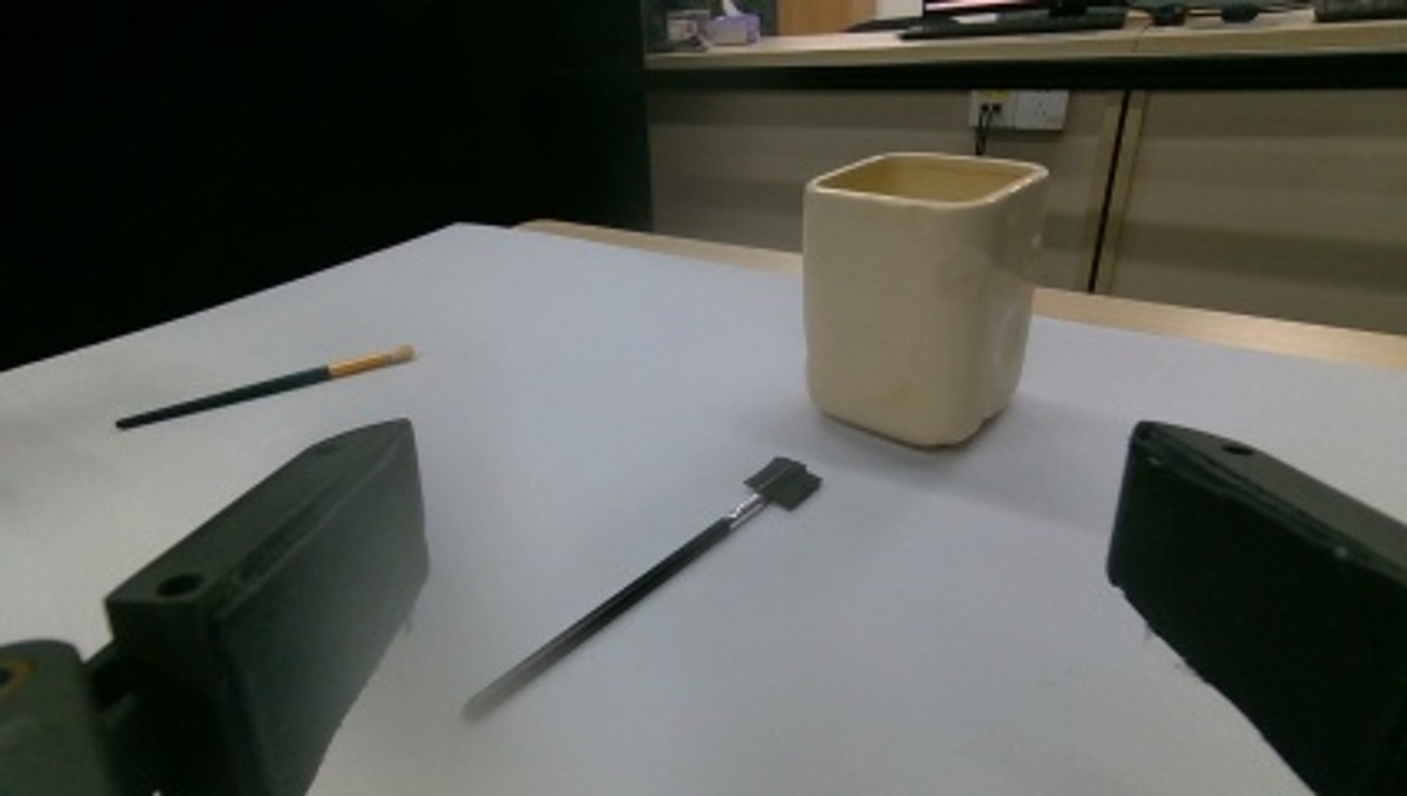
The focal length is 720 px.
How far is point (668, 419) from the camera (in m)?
0.359
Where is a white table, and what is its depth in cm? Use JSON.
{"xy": [1033, 664], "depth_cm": 21.5}
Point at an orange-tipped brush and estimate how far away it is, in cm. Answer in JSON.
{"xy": [267, 389], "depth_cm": 42.1}
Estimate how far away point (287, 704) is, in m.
0.060
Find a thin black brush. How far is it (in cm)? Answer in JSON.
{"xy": [638, 592], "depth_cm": 25.4}
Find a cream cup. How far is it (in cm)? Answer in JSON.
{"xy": [920, 300], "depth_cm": 28.0}
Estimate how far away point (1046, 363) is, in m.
0.381
